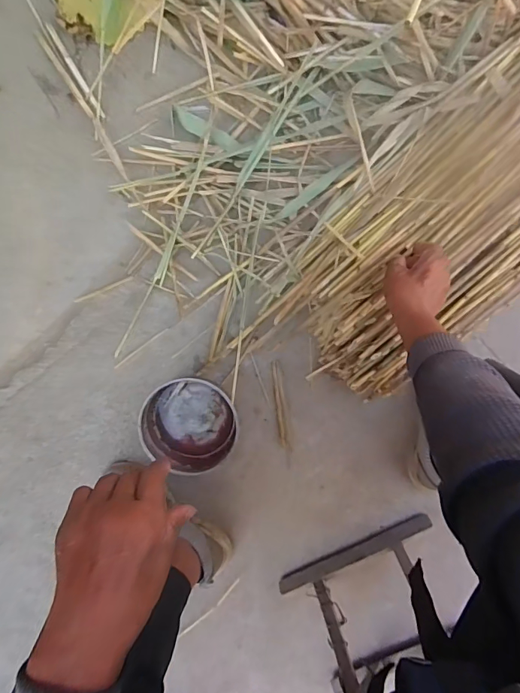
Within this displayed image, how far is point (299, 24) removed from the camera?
2.074 ft

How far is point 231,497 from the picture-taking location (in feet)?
2.655

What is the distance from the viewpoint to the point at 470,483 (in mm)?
342

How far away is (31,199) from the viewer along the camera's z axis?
2.451 ft

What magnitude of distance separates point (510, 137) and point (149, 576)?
0.694 metres

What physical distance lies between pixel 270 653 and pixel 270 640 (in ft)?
0.098

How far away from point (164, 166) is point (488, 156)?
494 millimetres

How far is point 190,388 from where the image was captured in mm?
769

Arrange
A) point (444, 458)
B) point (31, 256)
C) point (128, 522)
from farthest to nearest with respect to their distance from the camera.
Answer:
1. point (31, 256)
2. point (444, 458)
3. point (128, 522)

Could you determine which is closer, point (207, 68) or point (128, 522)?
point (128, 522)

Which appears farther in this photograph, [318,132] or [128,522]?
[318,132]

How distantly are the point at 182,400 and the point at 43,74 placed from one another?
22.13 inches

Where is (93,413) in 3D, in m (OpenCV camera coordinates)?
(-0.307, 0.123, 0.796)

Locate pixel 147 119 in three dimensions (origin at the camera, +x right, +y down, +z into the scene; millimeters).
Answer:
(-180, -364, 691)

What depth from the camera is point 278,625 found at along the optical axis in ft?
2.721

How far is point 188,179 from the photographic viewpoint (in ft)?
2.234

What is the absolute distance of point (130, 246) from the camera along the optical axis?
29.21 inches

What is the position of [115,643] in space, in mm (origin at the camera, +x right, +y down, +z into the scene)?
(-97, 199, 289)

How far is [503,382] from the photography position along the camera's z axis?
0.403 m

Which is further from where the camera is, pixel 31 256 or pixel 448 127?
pixel 31 256

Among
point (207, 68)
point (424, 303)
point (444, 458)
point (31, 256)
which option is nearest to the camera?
point (444, 458)

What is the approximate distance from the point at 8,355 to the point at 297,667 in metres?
0.812

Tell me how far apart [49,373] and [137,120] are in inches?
18.14
